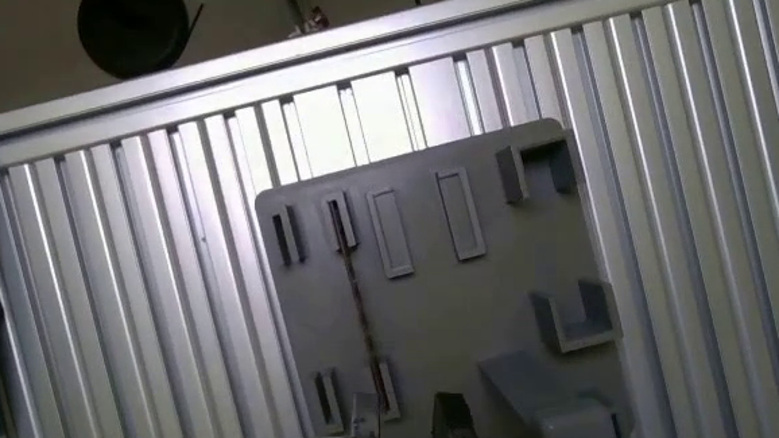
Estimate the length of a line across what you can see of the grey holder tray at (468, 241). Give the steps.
Actual size ≈ 19.8 cm
Edges: (294, 356), (601, 281)
Apparent size = √((601 − 294)² + (356 − 281)²) = 316 px
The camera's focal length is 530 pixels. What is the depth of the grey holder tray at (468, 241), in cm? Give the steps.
Distance = focal length × actual size / apparent size = 530 × 19.8 / 316 = 33.2 cm
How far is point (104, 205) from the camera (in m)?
0.358
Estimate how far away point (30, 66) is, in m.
1.180
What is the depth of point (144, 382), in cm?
35.9
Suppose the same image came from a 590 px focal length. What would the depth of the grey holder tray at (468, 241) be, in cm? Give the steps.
Distance = focal length × actual size / apparent size = 590 × 19.8 / 316 = 37.0 cm
